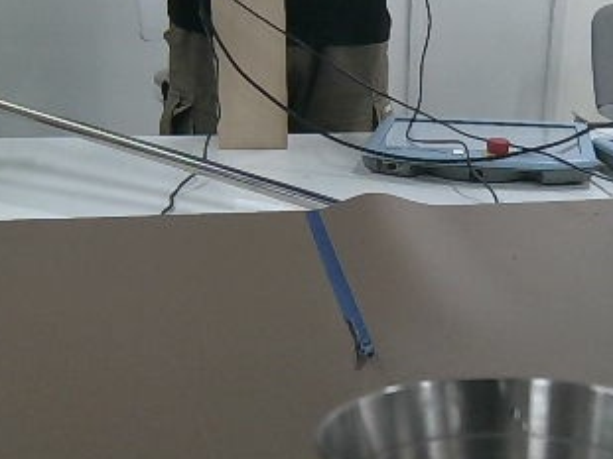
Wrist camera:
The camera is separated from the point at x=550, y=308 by 0.515 m.
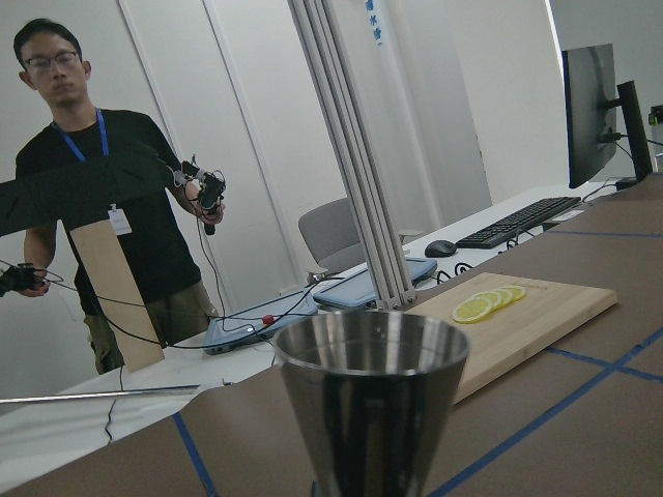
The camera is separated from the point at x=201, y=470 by 0.541 m.
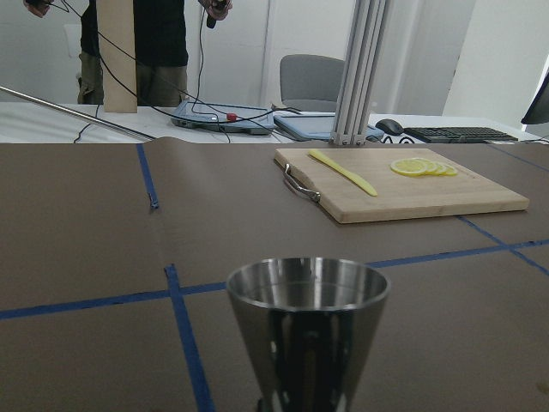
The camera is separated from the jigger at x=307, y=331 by 0.162 m.
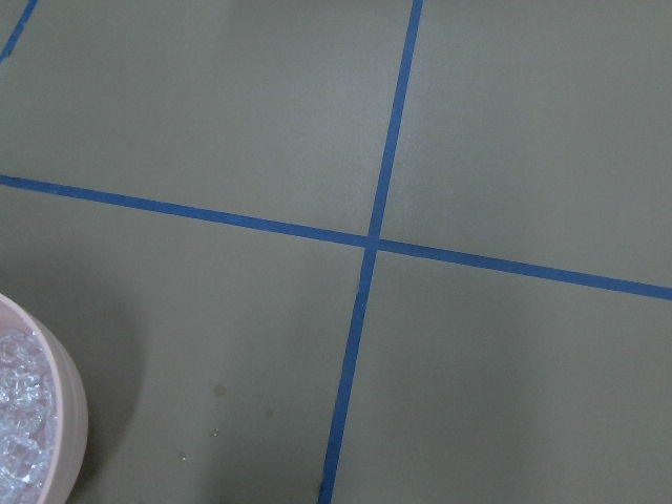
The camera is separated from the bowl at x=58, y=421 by 0.282 m.
